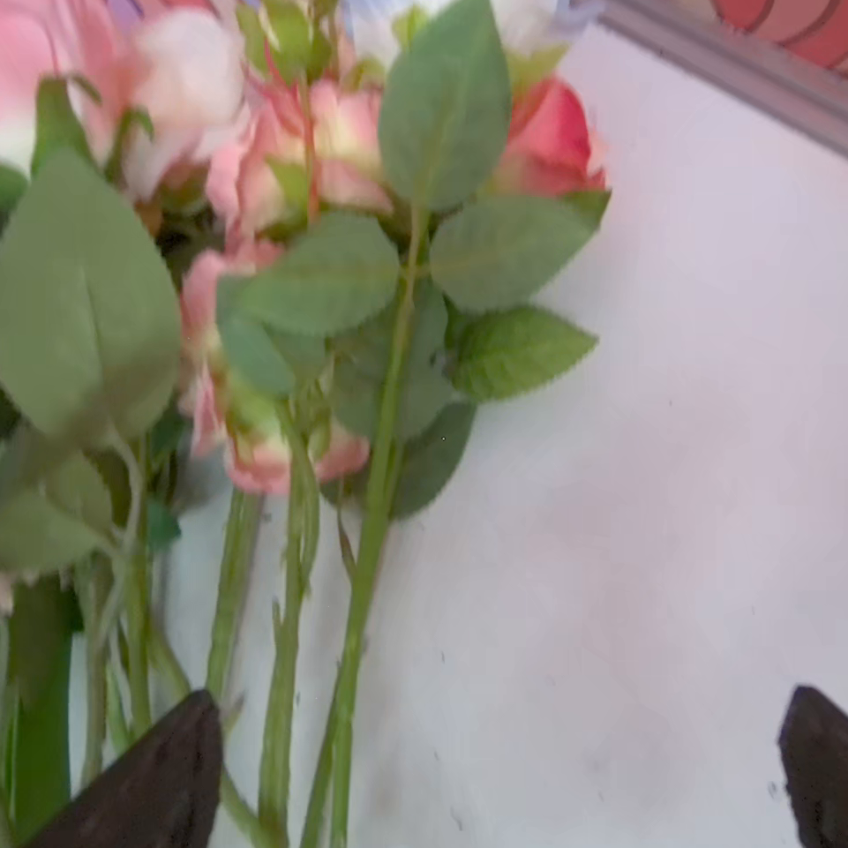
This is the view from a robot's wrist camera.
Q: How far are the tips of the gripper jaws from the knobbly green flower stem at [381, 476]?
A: About 0.097 m.
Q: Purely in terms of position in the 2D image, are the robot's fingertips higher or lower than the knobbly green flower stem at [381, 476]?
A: Lower.
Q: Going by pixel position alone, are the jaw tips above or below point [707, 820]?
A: Above.
